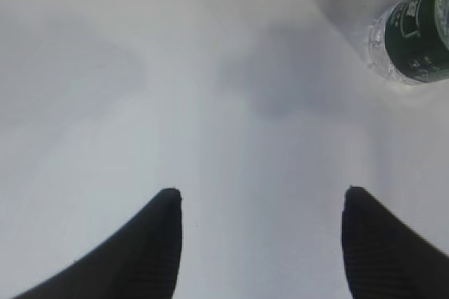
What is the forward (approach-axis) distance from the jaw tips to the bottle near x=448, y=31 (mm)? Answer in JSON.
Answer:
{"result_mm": 95}
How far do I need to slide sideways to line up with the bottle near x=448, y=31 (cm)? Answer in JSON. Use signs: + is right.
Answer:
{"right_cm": 9.1}
